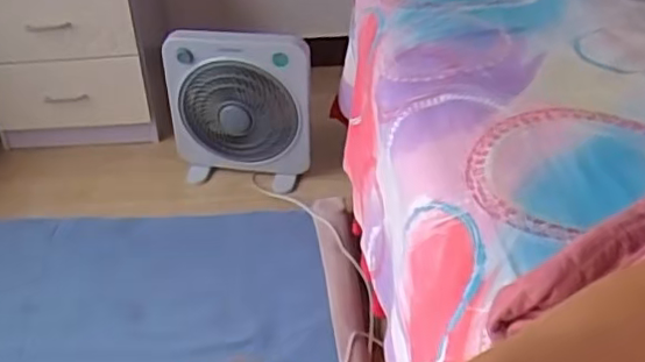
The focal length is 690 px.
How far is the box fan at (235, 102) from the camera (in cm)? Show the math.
Opposite edges: (276, 33), (276, 192)
True size ≈ 35.9 cm
Size in pixels = 192 − 33 = 159 px
Depth = focal length × true size ÷ size in pixels = 690 × 35.9 ÷ 159 = 155.8 cm
